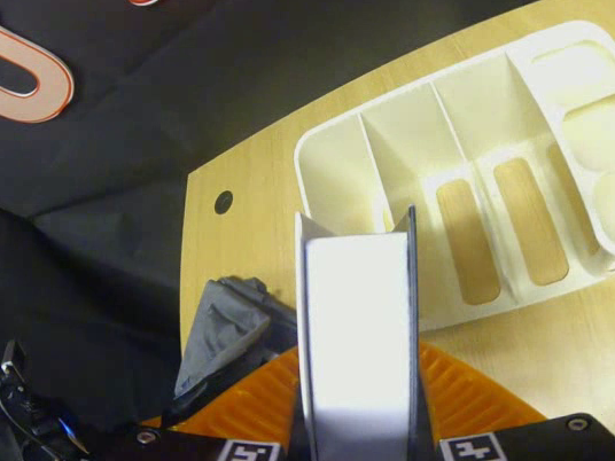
Operator: For this image, determine the depth of the spot at pixel [399, 110]. Report lengths in millimeters. Digits only.
Robot: 335
Operator: Is the spot at pixel [295, 49] less than 300 mm away from where the picture was taken?
Robot: No.
Operator: From where this photo was taken, how far away is the spot at pixel [372, 448]? Report lengths in millimeters. Digits only.
Robot: 108
Operator: The spot at pixel [295, 49] is how far from the spot at pixel [145, 46]? Report lengths in millimeters. Digits only.
Robot: 231
